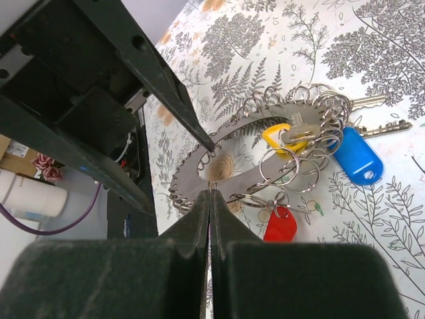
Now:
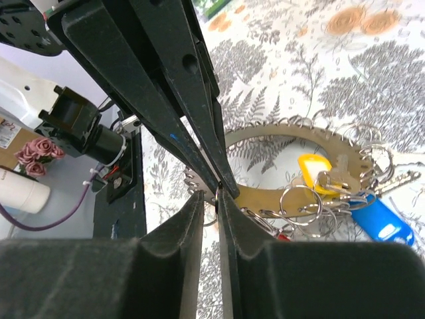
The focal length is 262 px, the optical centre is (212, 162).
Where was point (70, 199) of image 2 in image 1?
[85, 199]
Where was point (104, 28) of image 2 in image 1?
moved
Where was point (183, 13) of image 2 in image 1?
moved
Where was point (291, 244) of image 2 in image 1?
on the gripper
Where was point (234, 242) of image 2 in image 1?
on the gripper
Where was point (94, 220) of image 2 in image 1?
[108, 217]
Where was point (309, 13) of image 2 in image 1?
out of view
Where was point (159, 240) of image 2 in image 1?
on the gripper
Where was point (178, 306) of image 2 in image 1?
on the gripper
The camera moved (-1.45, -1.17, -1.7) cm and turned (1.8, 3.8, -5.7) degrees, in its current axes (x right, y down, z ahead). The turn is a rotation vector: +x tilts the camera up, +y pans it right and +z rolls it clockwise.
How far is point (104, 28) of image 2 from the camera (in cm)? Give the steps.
Same point in image 1: it moved, so can't triangulate
Depth by eye ≈ 11.6 cm
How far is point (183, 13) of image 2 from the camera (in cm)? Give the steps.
Same point in image 1: it moved, so can't triangulate
Depth by eye ≈ 12.3 cm
